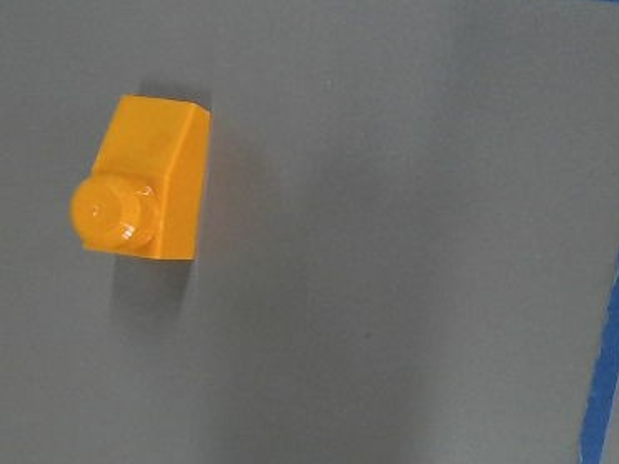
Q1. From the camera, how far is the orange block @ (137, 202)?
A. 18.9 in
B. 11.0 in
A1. B

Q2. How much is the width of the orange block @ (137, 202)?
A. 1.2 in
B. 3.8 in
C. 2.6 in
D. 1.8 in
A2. D

